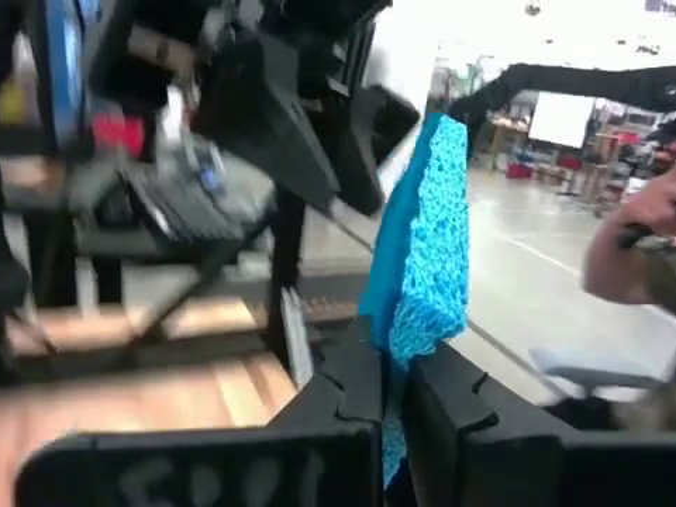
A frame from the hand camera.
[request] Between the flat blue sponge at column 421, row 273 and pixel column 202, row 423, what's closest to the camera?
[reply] The flat blue sponge at column 421, row 273.
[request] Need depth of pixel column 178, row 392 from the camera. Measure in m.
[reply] 0.578 m.
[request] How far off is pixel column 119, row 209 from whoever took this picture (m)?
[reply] 0.891 m.
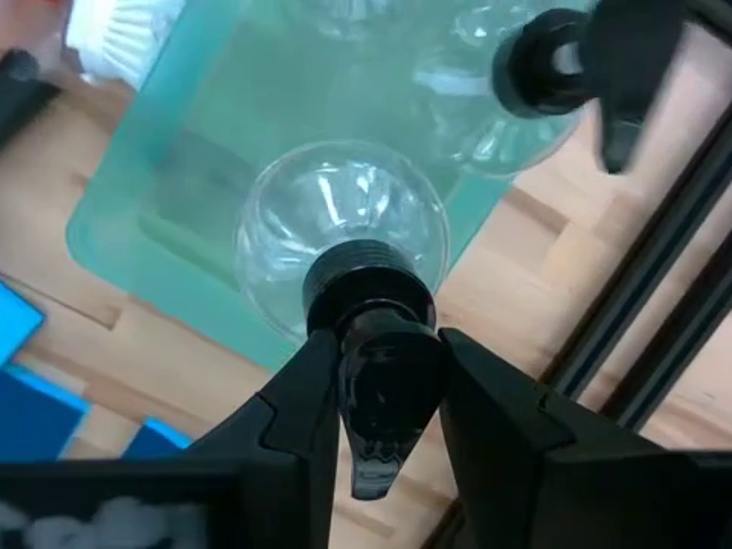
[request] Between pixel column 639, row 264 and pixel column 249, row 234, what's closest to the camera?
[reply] Pixel column 249, row 234.
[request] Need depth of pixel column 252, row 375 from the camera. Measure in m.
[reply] 0.351 m.
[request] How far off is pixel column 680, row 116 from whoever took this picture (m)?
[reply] 0.328 m.
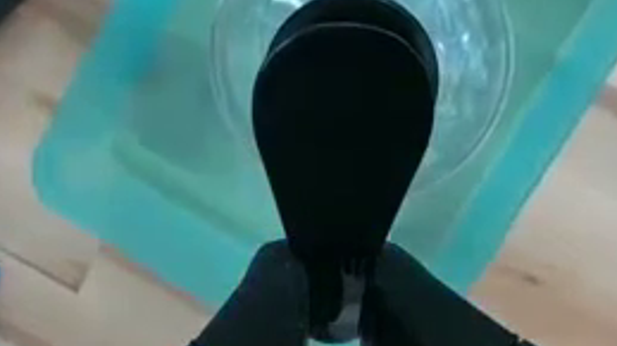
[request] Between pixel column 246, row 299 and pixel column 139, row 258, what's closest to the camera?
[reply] Pixel column 246, row 299.
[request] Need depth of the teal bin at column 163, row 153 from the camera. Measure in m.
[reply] 0.390 m.
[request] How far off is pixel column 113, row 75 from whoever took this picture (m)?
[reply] 0.385 m.
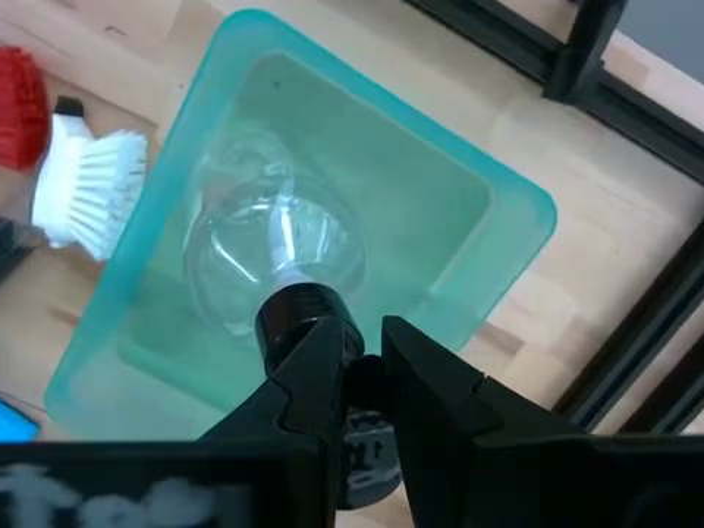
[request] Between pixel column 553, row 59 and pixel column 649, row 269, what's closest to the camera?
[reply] Pixel column 553, row 59.
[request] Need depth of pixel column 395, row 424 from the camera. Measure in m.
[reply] 0.095 m.
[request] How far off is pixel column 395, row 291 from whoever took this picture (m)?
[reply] 0.321 m.
